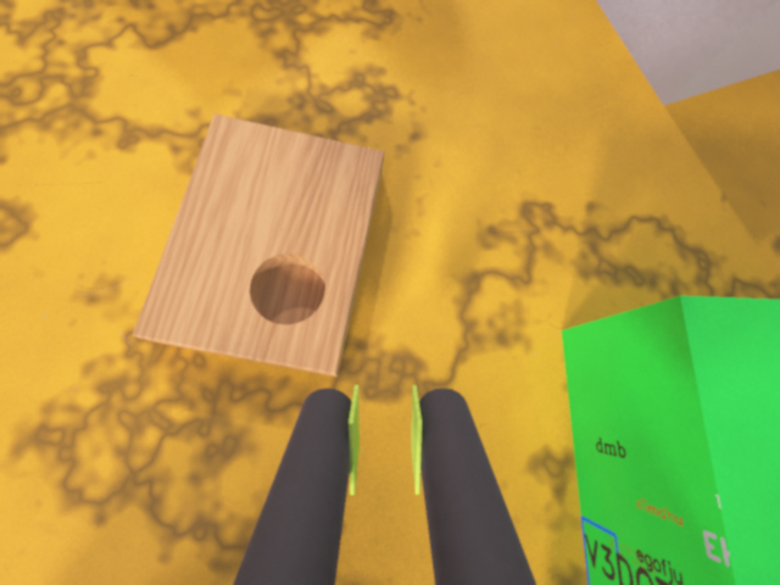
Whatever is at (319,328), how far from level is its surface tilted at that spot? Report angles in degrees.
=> Approx. 0°
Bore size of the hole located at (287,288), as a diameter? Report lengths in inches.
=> Approx. 1 in
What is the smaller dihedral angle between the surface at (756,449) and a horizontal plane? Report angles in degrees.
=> Approx. 0°
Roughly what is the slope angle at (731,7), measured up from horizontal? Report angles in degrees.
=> Approx. 90°
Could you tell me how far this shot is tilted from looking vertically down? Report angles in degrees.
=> Approx. 16°
